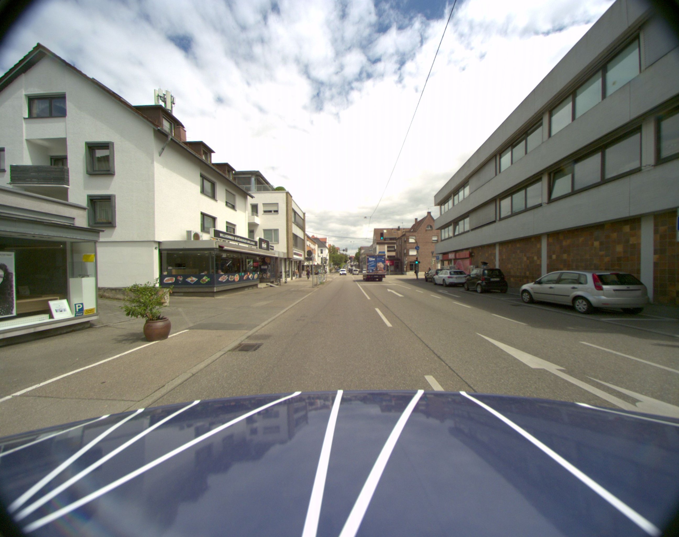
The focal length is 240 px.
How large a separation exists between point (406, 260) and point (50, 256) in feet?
174

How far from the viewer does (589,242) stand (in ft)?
37.4

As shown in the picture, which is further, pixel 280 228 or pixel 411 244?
pixel 411 244

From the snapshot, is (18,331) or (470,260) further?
(470,260)

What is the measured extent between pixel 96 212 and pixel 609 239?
24788 millimetres

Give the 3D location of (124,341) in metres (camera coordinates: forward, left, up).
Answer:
(5.55, 5.04, -1.62)

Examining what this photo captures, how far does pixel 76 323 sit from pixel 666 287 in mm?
17999

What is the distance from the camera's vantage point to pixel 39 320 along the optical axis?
244 inches

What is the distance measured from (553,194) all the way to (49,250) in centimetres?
2182

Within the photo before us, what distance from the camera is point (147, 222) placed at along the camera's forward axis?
1226cm

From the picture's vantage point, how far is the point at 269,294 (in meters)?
15.9

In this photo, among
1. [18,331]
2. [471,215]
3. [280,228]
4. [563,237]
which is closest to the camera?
[18,331]

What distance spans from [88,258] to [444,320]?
987 cm

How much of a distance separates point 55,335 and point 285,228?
24302 mm

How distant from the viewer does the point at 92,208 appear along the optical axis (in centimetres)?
1233

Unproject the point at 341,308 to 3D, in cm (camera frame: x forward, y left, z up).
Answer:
(1022, -3, -160)

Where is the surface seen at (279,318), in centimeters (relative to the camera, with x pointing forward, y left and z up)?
(833, 212, -165)

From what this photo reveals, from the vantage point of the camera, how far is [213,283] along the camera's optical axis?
12.7 m

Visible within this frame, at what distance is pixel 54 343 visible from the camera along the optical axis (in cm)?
529

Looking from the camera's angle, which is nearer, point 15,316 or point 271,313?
point 15,316

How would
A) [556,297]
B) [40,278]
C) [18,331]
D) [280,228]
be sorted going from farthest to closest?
[280,228]
[556,297]
[40,278]
[18,331]

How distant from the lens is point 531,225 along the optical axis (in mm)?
14664

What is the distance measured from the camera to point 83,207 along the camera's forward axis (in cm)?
1239
